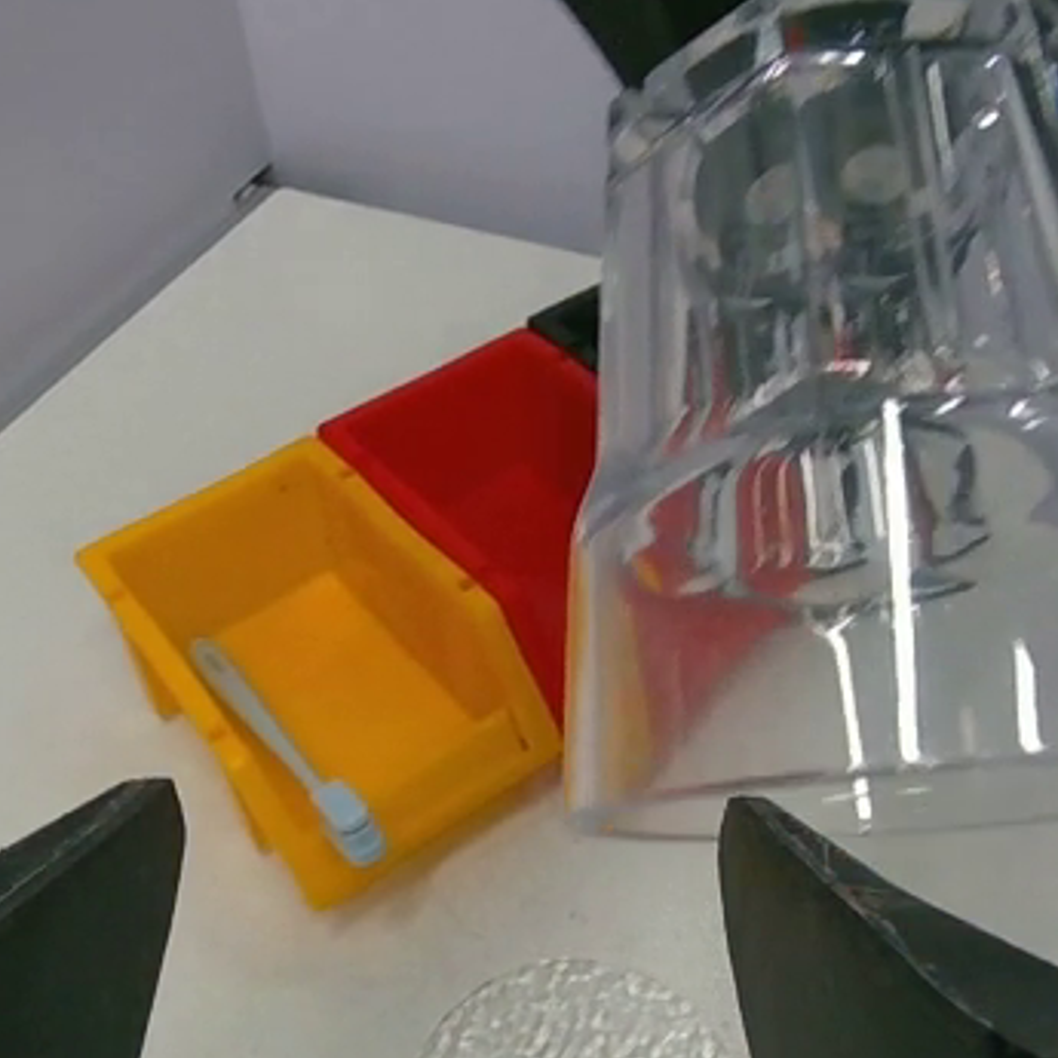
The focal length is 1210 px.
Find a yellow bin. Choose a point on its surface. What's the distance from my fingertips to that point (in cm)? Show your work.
Where the fingertips would meet: pixel (443, 817), depth: about 14.9 cm
Yellow bin: pixel (378, 651), depth: about 56.0 cm
Ahead = object depth - fingertip depth = 56.0 - 14.9 = 41.1 cm
Right of the fingertips: about -4.4 cm
Down from the fingertips: about -3.0 cm
Total distance = sqrt(ahead^2 + right^2 + down^2) = sqrt(41.1^2 + (-4.4)^2 + (-3.0)^2) = 41.4 cm
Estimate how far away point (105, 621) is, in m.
0.59
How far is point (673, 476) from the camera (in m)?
0.12
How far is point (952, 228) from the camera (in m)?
0.12
